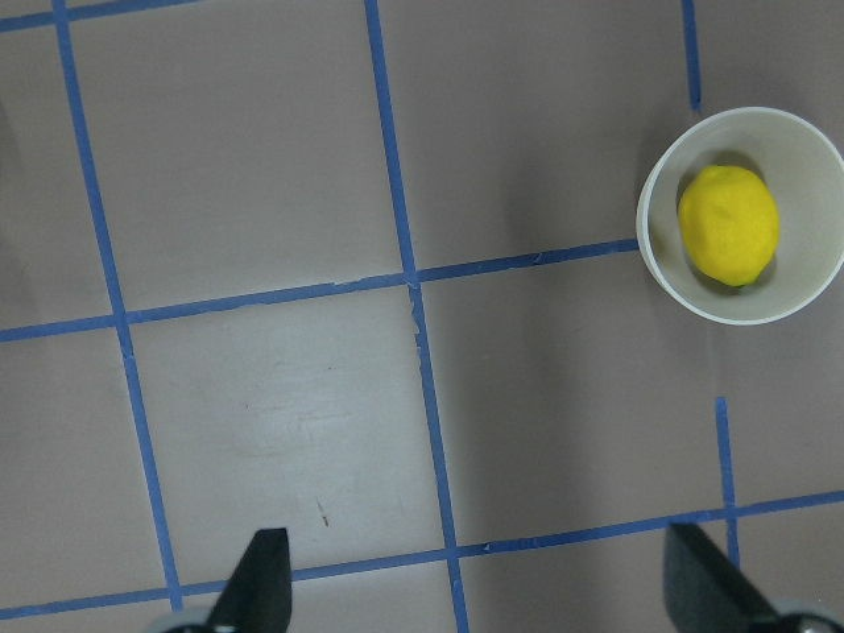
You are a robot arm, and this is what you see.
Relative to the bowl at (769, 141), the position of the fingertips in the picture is lower.
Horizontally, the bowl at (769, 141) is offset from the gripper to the right.
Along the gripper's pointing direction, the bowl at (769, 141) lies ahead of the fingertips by 0.314 m.
